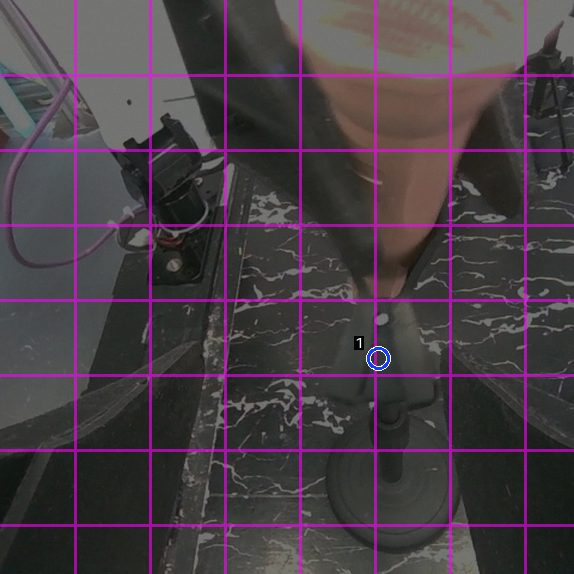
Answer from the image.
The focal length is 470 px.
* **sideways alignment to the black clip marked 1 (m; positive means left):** -0.02
